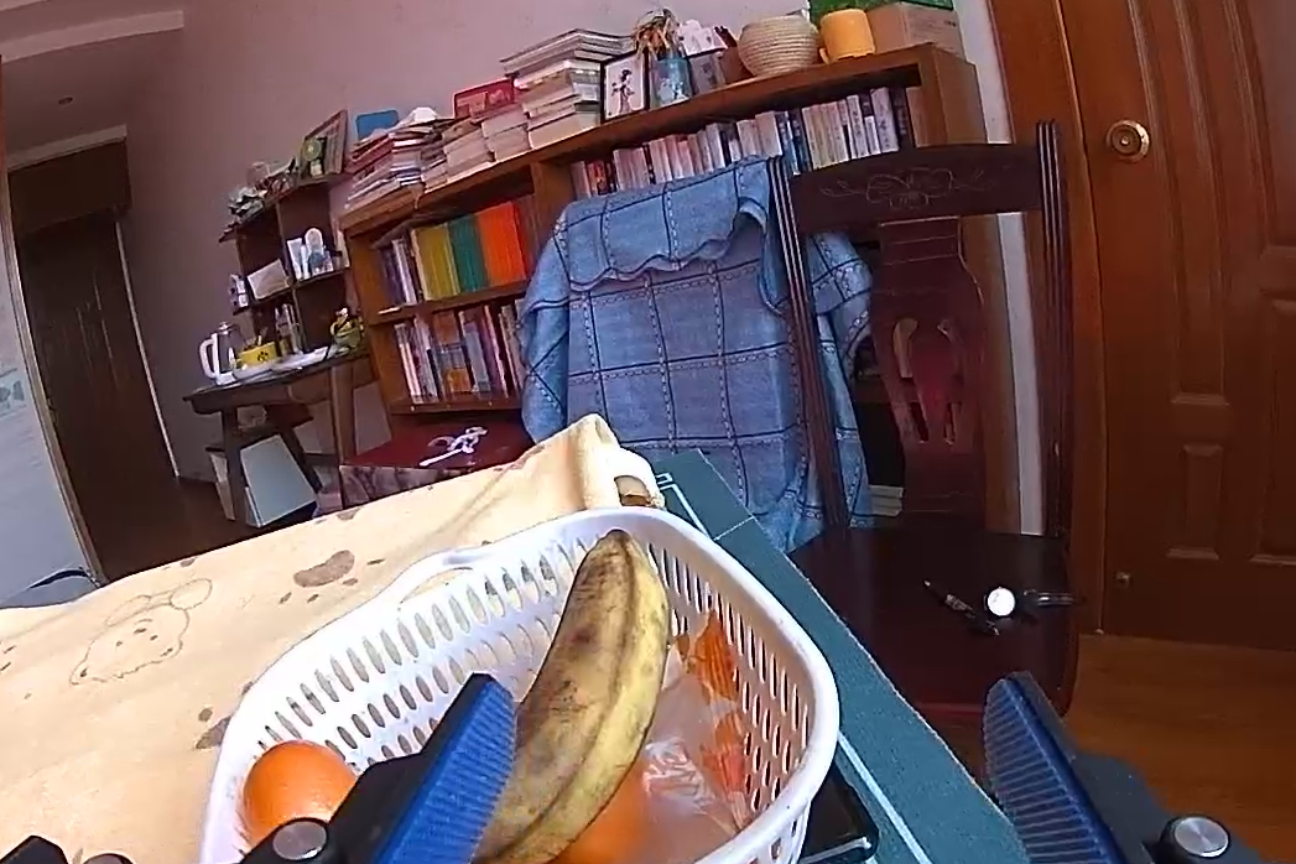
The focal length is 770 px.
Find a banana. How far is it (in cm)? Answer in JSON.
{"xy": [582, 718], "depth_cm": 16.9}
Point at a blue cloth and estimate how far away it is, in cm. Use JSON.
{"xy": [651, 327], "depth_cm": 121.4}
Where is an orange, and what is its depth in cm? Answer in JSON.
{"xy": [293, 780], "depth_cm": 16.7}
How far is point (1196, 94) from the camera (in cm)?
95.9
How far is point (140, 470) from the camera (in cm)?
407.5
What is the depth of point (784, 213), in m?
1.008
